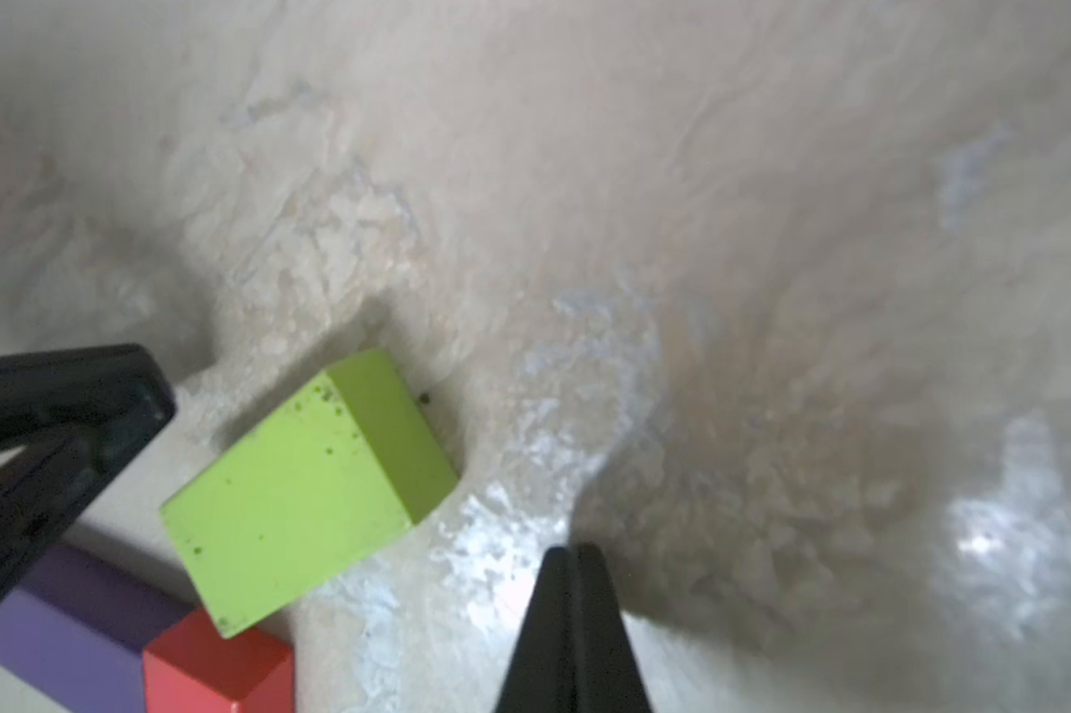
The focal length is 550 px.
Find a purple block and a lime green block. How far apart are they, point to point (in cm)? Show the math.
Purple block: pixel (78, 619), depth ≈ 13.5 cm
Lime green block: pixel (337, 474), depth ≈ 9.8 cm
Offset in the image plane ≈ 9.3 cm
Depth offset = 13.5 - 9.8 = 3.7 cm
Distance = √(offset in the image plane² + depth offset²) = √(9.3² + 3.7²) = 10.0 cm
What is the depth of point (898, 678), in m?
0.08
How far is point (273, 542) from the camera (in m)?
0.10
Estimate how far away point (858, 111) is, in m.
0.07
